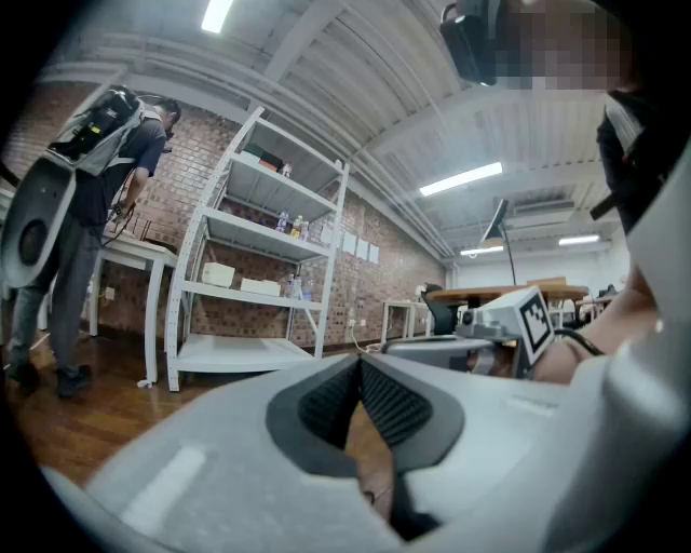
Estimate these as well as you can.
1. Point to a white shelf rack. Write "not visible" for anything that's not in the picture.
(260, 270)
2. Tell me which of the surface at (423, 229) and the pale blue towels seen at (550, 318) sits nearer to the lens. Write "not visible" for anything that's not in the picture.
not visible
